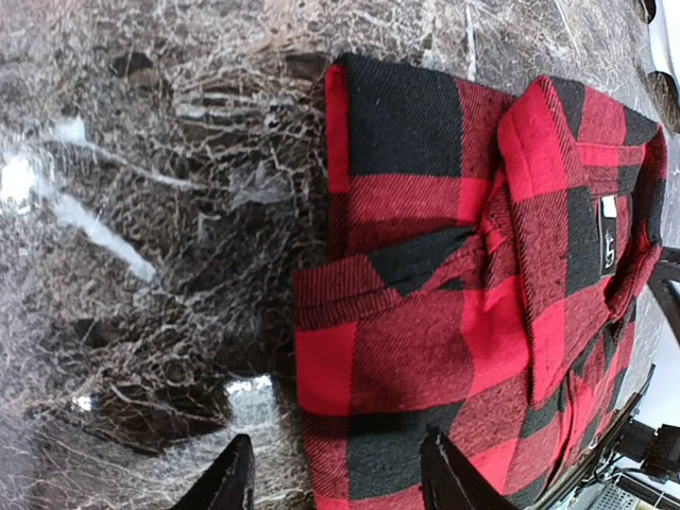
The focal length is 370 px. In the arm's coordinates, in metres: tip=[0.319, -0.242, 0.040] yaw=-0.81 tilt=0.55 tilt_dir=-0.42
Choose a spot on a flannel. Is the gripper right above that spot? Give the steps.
Flannel: pixel (469, 310)
Spot straight below the gripper: (332, 442)
Offset right in the picture ≈ 0.045 m
Offset up in the picture ≈ 0.033 m
Picture right, in the arm's axes = (cos(yaw), sin(yaw)) = (cos(-0.81), sin(-0.81)) = (0.689, -0.724)
Picture up, in the arm's axes = (-sin(yaw), cos(yaw)) = (0.724, 0.689)
Move = offset right * picture right + offset up * picture up = 0.045 * (0.689, -0.724) + 0.033 * (0.724, 0.689) = (0.055, -0.010) m
Target = tip + move = (0.319, -0.242) + (0.055, -0.010) = (0.374, -0.252) m
Distance to move = sqrt(0.055^2 + (-0.010)^2) = 0.056 m
Lined up (within 0.02 m)? 0.056 >= 0.02, so no
